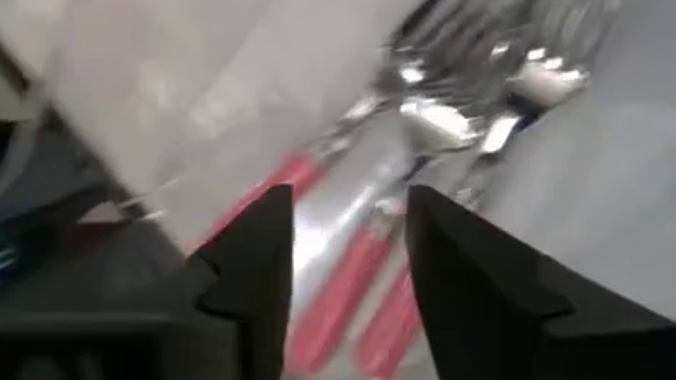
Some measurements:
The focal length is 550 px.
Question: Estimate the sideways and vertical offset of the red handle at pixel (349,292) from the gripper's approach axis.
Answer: 10 millimetres right, then 92 millimetres down

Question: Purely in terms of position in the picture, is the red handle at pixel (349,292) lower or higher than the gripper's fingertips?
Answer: lower

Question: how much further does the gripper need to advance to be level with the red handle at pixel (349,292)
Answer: 90 millimetres

